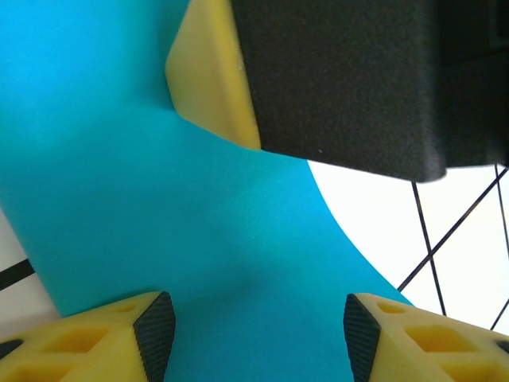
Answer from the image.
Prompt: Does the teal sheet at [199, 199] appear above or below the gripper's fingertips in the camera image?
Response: above

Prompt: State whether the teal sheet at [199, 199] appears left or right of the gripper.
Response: left

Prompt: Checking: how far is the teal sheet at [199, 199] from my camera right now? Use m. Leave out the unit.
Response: 0.099

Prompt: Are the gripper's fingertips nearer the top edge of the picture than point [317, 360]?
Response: yes

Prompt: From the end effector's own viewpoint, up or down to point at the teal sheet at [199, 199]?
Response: up

